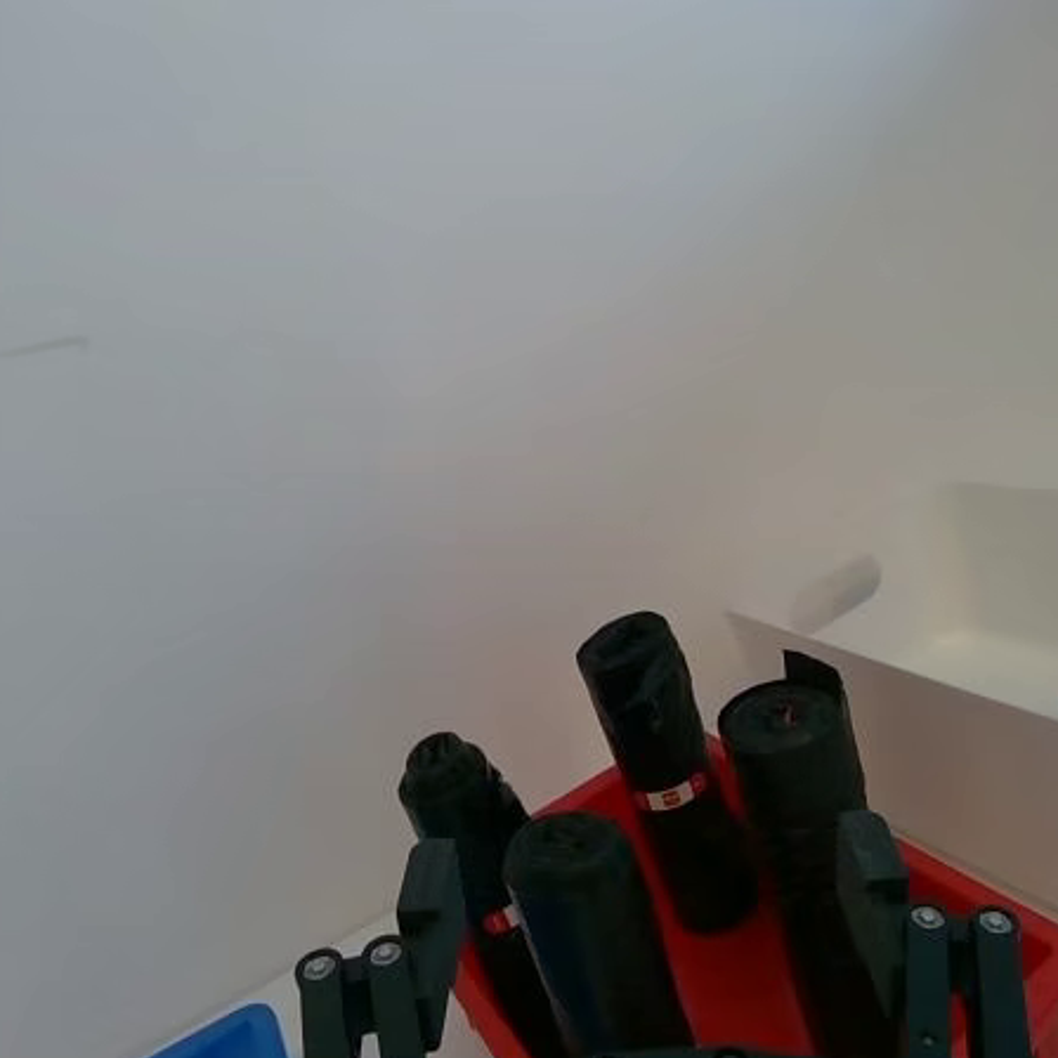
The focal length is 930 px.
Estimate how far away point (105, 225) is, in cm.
41.9
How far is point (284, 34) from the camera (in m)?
0.440
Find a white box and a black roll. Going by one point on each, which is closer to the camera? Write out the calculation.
White box: pixel (976, 593), depth ≈ 61.9 cm
Black roll: pixel (636, 671), depth ≈ 39.2 cm
Comparison: 39.2 < 61.9
Answer: black roll
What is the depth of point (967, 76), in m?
0.640
